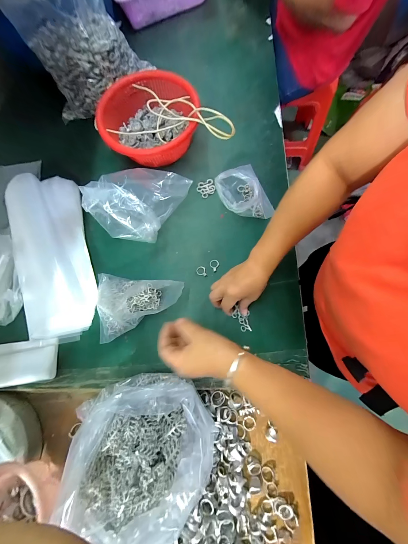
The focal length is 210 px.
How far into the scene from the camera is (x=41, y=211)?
1.579 ft

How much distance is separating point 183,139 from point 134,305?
0.356 m

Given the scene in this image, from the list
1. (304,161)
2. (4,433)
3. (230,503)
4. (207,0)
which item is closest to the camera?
(230,503)

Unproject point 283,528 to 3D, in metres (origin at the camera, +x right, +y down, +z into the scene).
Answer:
(0.141, 0.445, 0.357)

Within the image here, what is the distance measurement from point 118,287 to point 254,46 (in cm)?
72.8

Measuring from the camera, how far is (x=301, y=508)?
36.2 cm

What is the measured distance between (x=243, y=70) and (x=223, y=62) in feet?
0.191

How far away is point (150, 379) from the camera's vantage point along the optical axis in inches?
14.97

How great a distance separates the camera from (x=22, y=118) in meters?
0.585

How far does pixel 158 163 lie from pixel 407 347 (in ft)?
1.756

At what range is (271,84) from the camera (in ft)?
1.759

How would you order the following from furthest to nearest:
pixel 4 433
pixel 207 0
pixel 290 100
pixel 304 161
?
pixel 304 161 → pixel 290 100 → pixel 207 0 → pixel 4 433

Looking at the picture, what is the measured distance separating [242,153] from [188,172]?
0.142 metres

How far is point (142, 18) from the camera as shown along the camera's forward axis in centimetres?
59.3

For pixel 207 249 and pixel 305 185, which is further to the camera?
pixel 207 249

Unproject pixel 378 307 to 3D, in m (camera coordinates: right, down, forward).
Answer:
(0.165, 0.034, 0.187)

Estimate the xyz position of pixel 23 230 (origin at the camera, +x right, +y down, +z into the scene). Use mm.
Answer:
(-377, -89, 464)

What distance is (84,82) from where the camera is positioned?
19.84 inches

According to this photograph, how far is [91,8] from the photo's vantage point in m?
0.463

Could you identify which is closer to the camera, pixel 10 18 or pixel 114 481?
pixel 114 481

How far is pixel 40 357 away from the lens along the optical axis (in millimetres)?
434

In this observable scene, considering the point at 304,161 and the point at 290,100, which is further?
the point at 304,161

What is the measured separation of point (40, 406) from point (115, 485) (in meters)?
0.258
